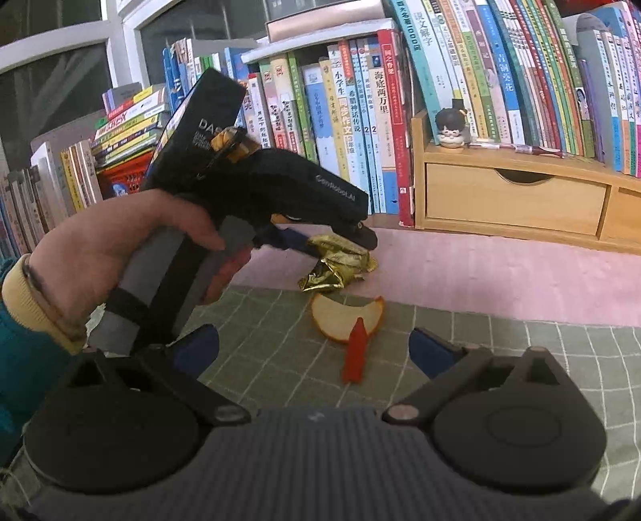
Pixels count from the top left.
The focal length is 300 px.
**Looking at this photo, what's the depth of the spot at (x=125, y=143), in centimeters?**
41.8cm

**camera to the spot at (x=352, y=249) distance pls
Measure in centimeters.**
26.2cm

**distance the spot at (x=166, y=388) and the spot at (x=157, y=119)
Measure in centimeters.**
45.1cm

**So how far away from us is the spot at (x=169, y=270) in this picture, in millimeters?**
144mm

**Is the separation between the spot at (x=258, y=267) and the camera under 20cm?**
no

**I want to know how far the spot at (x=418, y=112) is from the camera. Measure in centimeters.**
29.4cm

